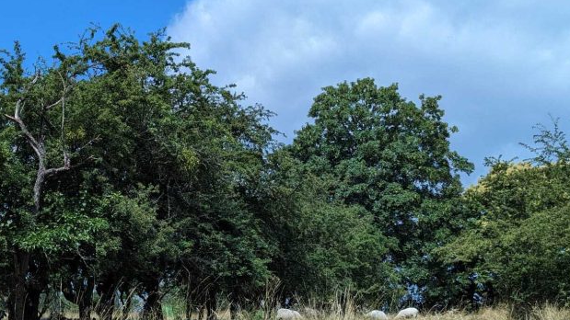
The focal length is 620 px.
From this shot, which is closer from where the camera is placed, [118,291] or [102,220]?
[102,220]

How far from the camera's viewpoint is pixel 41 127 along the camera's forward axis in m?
11.3

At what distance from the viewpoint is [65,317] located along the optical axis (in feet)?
45.0

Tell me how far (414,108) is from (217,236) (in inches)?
644

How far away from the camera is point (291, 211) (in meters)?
17.8

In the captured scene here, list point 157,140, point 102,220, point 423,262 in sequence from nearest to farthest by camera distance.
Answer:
point 102,220 → point 157,140 → point 423,262

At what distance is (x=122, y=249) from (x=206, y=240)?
2389 millimetres

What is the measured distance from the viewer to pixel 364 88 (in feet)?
96.3

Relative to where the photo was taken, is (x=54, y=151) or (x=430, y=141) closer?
(x=54, y=151)

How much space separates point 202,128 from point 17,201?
503 cm

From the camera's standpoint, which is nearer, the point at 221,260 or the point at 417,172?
the point at 221,260

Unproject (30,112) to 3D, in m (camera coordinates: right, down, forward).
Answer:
(-5.15, -0.97, 12.17)

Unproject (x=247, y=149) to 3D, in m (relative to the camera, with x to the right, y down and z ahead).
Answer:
(-1.07, -0.30, 17.54)

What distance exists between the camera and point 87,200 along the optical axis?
38.9ft

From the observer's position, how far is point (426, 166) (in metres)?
27.5

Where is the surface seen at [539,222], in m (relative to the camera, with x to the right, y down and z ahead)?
(5.32, 1.33, 13.92)

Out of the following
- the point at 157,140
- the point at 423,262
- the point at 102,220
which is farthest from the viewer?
the point at 423,262

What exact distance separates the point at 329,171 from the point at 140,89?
15657 millimetres

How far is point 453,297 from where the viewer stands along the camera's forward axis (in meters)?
27.2

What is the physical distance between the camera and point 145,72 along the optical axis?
14.3 m

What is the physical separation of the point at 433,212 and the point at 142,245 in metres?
17.0

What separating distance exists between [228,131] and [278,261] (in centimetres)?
479

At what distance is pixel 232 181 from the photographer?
15.4m
